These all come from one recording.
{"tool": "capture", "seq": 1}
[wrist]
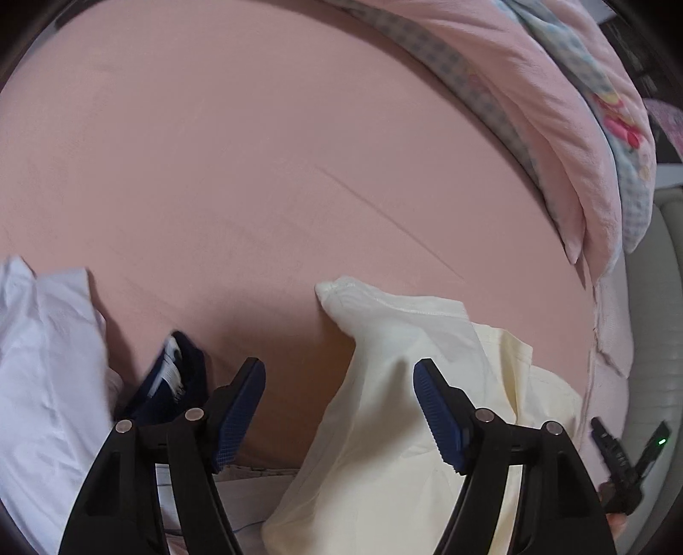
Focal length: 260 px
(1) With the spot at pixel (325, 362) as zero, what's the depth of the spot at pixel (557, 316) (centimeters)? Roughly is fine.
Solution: 15 centimetres more distance.
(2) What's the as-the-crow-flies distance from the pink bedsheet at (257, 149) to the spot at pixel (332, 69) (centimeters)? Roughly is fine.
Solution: It comes to 17 centimetres.
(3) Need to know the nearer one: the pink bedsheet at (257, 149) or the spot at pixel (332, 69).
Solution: The pink bedsheet at (257, 149).
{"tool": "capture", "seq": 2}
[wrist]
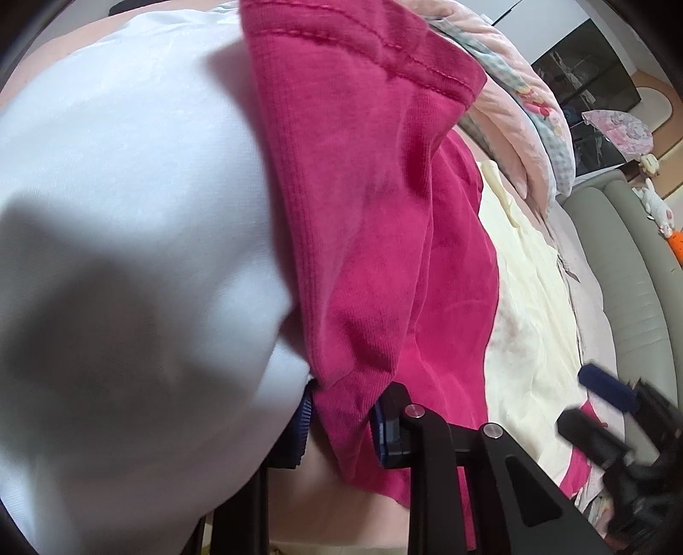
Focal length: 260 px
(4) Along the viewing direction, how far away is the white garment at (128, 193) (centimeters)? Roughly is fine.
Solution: I'd say 3 centimetres.
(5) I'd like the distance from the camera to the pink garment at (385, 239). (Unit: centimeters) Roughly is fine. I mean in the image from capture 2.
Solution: The depth is 7 centimetres.
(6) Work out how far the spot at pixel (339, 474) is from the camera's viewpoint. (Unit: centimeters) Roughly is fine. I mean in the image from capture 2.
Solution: It's about 10 centimetres away.
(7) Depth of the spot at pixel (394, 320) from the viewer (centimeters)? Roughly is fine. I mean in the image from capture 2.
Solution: About 7 centimetres.
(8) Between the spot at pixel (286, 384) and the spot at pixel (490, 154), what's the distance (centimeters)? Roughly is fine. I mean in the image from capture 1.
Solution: Roughly 41 centimetres.
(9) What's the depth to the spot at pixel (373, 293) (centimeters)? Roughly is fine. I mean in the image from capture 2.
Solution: 7 centimetres, roughly.
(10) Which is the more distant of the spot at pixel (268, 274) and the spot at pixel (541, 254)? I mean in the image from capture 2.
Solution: Probably the spot at pixel (541, 254).
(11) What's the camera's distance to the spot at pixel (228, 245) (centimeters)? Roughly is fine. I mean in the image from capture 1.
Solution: I'd estimate 16 centimetres.
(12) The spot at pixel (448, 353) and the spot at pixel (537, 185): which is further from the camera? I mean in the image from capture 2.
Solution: The spot at pixel (537, 185) sits farther back.
